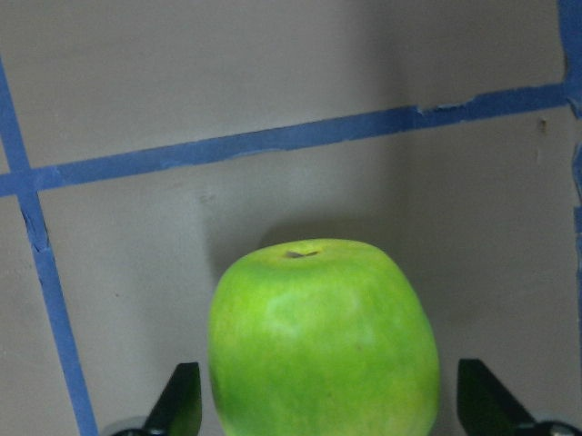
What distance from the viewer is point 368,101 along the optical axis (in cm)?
17.3

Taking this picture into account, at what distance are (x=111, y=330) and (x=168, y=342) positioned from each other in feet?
0.092

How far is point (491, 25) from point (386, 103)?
4.9 cm

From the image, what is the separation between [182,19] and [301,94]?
57 mm

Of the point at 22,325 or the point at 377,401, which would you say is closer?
the point at 377,401

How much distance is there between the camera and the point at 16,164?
188 millimetres

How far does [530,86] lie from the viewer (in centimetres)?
16.8

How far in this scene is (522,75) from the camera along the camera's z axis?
16.8 centimetres

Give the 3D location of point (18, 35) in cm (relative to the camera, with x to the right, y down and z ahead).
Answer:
(-11.6, -7.8, 17.8)

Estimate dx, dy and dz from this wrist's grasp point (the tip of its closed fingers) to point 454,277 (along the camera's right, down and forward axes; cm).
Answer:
(5.8, -3.2, 2.4)

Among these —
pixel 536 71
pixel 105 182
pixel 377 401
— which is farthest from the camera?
pixel 105 182

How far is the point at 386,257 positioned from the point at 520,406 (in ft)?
0.219

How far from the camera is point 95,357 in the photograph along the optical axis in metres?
0.203

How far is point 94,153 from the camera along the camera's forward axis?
18.5cm

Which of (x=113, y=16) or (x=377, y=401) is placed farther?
(x=113, y=16)

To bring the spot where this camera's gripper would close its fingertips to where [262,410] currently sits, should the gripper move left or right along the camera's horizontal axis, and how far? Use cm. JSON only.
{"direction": "left", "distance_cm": 2.2}

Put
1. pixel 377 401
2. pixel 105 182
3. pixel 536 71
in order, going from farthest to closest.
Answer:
pixel 105 182 > pixel 536 71 > pixel 377 401

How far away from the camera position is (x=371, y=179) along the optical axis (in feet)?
0.587

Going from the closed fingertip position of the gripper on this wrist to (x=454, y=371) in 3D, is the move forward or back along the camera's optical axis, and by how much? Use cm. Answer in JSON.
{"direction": "forward", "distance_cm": 3.2}

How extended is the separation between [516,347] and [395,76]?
130 millimetres

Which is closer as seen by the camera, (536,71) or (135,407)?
(536,71)

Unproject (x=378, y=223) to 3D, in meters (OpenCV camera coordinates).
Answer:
(0.037, 0.002, 0.182)

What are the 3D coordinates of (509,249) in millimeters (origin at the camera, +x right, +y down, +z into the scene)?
(92, 13, 180)

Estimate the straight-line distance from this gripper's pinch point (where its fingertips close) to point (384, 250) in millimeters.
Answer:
57

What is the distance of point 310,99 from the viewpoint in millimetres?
175

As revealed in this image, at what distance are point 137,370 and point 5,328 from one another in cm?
6.8

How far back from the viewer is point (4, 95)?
0.600ft
